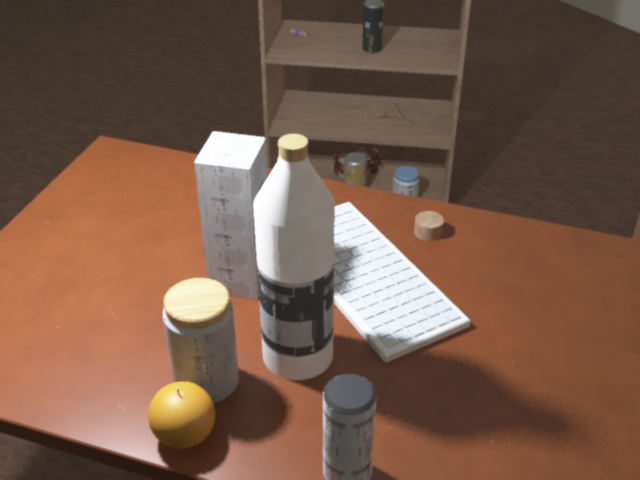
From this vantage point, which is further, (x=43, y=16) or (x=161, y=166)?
(x=43, y=16)

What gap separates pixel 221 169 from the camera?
1.038 meters

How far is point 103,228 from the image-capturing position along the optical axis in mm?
1284

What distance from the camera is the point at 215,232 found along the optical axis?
110.2cm

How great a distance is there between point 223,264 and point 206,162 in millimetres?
157

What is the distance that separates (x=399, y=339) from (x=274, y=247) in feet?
0.793

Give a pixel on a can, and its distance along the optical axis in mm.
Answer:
[348, 428], 849 mm

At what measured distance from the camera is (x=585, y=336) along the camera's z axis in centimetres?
110.4

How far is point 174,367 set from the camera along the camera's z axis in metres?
0.990

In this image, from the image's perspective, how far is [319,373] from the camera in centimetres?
105.2

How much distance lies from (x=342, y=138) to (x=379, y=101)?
0.776 feet

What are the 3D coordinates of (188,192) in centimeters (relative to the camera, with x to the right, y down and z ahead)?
(-20.7, -7.5, 135.7)

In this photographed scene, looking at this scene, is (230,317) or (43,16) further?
(43,16)

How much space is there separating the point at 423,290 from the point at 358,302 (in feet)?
0.297

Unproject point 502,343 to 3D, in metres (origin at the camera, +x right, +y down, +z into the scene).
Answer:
(0.232, 0.132, 1.095)

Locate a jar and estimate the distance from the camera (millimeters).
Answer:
(202,336), 941 millimeters

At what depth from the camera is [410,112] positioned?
8.202ft

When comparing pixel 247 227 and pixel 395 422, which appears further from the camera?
pixel 247 227

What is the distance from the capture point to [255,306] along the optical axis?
114.9 centimetres
